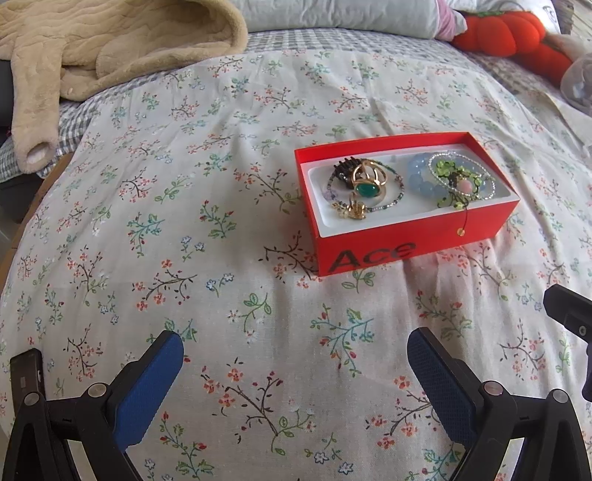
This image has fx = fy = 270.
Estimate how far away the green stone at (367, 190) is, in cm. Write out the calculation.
Actual size ≈ 1.7 cm
Edges: (356, 190), (379, 190)
Size in pixels = 379 − 356 = 23 px
Distance = focal length × actual size / size in pixels = 270 × 1.7 / 23 = 20.0 cm
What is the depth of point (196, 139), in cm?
33.4
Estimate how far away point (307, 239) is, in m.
0.237
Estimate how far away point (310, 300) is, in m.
0.205
